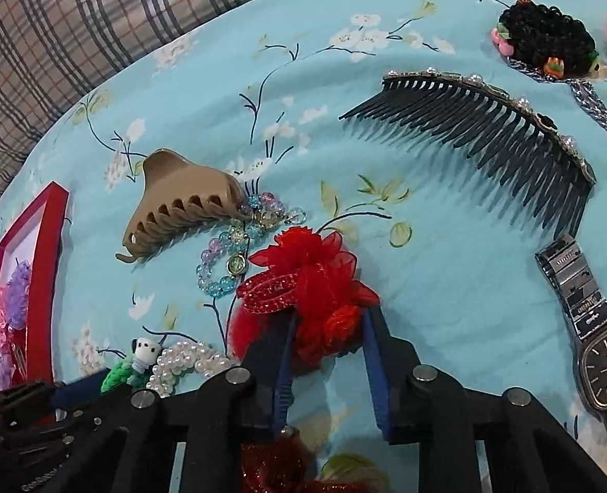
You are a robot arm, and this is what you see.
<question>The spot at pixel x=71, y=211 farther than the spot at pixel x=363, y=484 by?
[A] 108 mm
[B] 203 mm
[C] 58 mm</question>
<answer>[B] 203 mm</answer>
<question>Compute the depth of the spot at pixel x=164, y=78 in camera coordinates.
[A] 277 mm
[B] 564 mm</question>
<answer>[A] 277 mm</answer>
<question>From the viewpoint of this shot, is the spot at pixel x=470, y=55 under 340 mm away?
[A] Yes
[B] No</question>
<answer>[A] Yes</answer>
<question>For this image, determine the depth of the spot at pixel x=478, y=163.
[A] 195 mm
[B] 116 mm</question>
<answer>[B] 116 mm</answer>
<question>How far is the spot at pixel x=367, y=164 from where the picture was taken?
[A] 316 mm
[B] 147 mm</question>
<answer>[B] 147 mm</answer>
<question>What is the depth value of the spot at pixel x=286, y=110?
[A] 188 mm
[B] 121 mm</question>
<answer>[A] 188 mm</answer>
